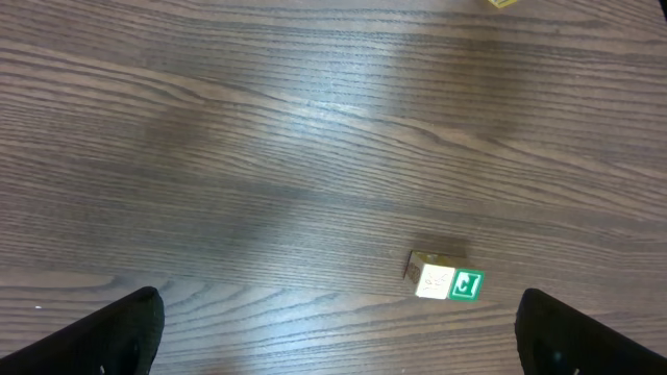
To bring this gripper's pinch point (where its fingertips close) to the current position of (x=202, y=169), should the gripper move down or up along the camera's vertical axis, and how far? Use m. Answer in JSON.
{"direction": "up", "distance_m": 0.048}

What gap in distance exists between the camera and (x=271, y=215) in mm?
280

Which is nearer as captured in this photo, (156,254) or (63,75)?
(63,75)

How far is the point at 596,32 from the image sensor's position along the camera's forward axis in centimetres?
30.2

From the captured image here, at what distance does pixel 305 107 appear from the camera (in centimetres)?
26.6

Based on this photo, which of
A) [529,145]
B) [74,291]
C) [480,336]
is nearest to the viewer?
[74,291]

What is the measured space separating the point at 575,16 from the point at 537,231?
0.200m

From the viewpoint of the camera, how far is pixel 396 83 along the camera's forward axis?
0.276 m

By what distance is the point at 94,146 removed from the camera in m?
0.242

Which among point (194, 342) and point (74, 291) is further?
point (194, 342)

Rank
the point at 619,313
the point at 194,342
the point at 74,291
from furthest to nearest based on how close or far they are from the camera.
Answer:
1. the point at 619,313
2. the point at 194,342
3. the point at 74,291

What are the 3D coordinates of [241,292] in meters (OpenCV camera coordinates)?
(-0.080, 0.089, 0.289)

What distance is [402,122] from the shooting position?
11.21 inches

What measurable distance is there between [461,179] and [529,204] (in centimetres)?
8.2

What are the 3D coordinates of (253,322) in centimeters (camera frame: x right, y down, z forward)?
(-7.2, 11.8, 29.7)

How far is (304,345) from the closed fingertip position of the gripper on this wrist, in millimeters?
246

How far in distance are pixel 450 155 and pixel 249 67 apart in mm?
184

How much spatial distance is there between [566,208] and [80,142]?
1.412 ft

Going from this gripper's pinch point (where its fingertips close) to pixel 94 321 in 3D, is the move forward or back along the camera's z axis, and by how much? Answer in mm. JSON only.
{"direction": "back", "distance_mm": 25}

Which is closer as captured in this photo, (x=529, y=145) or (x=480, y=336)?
(x=529, y=145)

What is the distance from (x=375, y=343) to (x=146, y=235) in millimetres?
228

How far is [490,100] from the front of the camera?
11.67 inches

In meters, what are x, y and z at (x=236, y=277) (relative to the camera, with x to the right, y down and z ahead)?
(-0.083, 0.076, 0.285)

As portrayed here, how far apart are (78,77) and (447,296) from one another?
1.087 feet

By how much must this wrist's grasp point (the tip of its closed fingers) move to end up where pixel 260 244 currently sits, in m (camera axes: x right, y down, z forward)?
(-0.062, 0.013, 0.188)

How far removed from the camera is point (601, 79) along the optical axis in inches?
12.37

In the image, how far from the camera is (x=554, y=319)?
0.075 m
